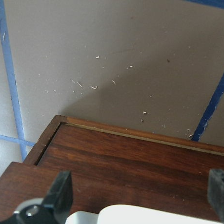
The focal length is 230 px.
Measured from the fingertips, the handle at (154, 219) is five centimetres away.
